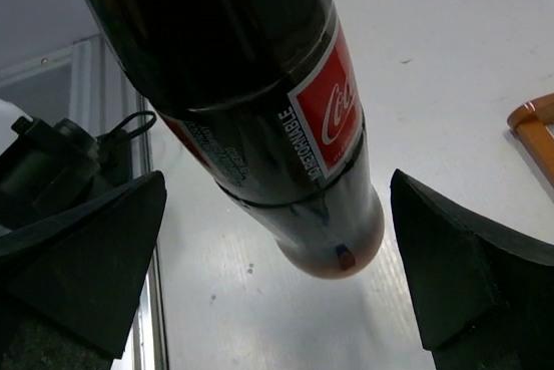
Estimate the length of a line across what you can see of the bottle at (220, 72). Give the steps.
Physical span ≈ 5.2 cm
Edge pixels: (154, 105), (337, 17)
Apparent span = √((337 − 154)² + (105 − 17)²) = 203 px
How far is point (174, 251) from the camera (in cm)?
37.8
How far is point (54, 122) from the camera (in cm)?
49.6
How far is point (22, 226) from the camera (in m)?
0.286
